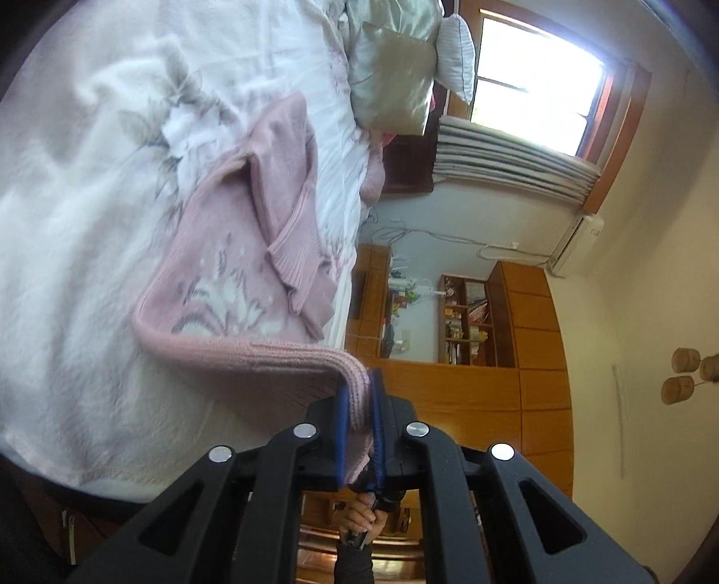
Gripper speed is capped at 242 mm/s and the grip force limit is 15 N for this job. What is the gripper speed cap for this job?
242 mm/s
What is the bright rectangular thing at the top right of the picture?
A window
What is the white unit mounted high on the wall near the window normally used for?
It is an air conditioner, used to cool or heat the room.
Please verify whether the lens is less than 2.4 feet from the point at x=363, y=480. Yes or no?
Yes
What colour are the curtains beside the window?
Grey
